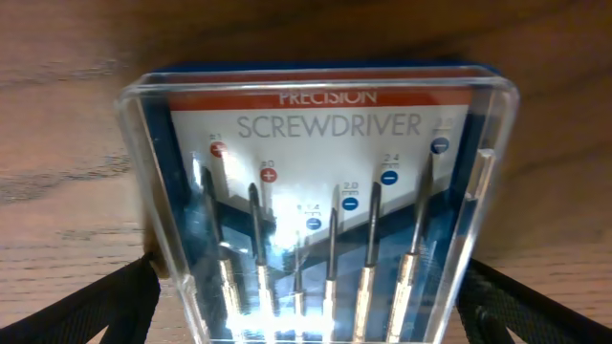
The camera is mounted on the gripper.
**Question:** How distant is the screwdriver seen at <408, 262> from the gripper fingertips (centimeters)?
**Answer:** 3.2 cm

